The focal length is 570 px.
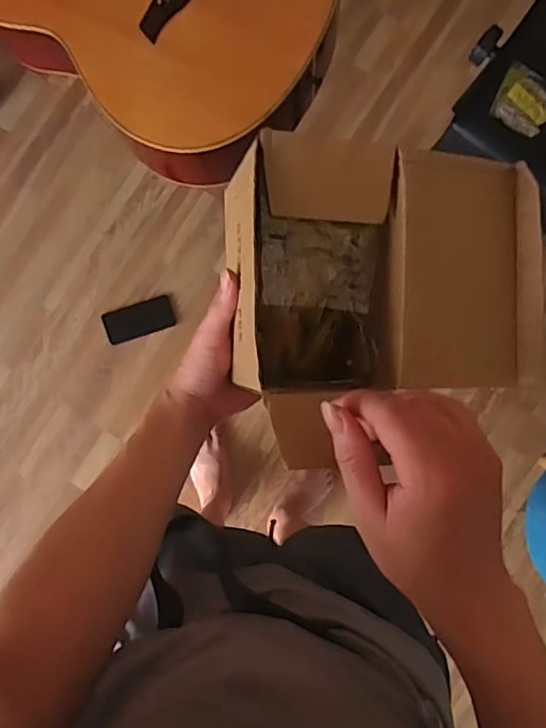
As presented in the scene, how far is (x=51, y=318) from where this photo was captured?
144.9 centimetres

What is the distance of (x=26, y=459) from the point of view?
1.413m

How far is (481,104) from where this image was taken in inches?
39.74

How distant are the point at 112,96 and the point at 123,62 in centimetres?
4.7

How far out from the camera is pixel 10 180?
1483 millimetres

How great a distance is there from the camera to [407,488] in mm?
274

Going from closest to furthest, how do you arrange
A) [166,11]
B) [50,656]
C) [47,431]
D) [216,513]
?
[50,656] → [166,11] → [216,513] → [47,431]

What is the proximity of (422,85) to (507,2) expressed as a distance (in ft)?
1.203

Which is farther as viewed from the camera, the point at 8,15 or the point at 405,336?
the point at 8,15

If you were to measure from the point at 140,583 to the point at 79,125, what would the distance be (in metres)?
1.357

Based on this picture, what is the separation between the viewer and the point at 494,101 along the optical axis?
1015 millimetres

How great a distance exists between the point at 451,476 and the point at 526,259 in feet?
0.680

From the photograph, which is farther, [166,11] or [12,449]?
[12,449]

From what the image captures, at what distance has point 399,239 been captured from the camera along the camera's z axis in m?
0.390

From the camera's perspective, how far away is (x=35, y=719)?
0.309 meters

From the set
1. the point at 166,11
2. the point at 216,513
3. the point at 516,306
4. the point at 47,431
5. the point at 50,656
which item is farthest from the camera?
the point at 47,431

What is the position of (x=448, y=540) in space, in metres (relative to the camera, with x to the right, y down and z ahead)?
(0.085, 0.085, 0.275)

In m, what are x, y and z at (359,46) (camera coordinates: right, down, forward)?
(0.228, -0.837, 1.567)

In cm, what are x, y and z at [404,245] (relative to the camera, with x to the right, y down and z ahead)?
(8.7, -7.8, 38.4)

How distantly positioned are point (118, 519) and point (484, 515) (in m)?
0.268

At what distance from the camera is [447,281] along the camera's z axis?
1.332 ft

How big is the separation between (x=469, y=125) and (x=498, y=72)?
108 millimetres

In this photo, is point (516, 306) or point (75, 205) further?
point (75, 205)
